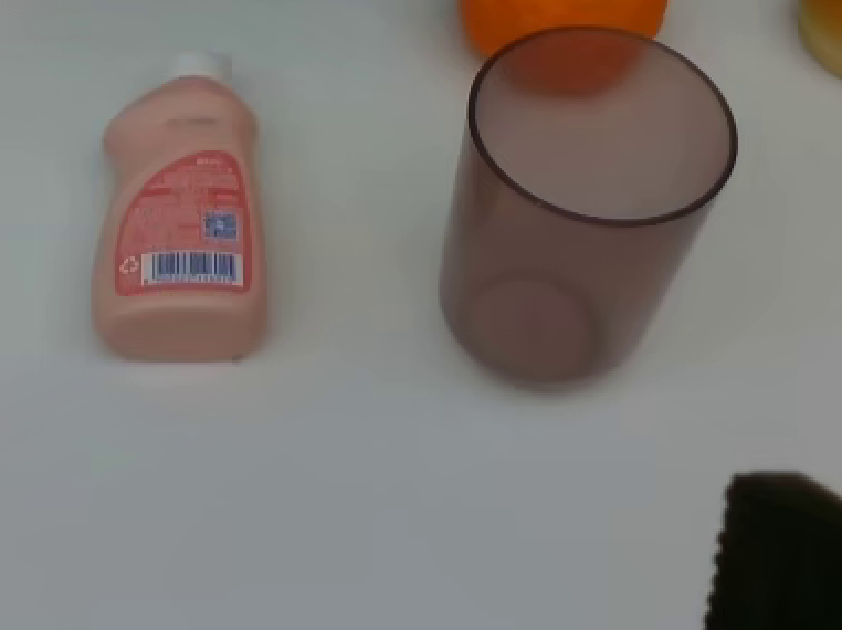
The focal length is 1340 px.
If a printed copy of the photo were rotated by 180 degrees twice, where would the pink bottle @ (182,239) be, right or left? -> left
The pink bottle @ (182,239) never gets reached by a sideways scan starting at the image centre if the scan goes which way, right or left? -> right
